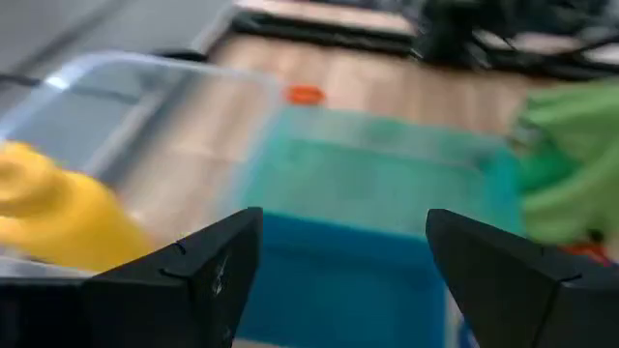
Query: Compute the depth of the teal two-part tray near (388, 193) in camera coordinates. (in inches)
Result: 16.4 in
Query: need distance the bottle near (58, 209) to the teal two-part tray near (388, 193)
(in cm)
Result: 34.5 cm
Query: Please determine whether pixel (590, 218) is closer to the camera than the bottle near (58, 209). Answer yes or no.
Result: no
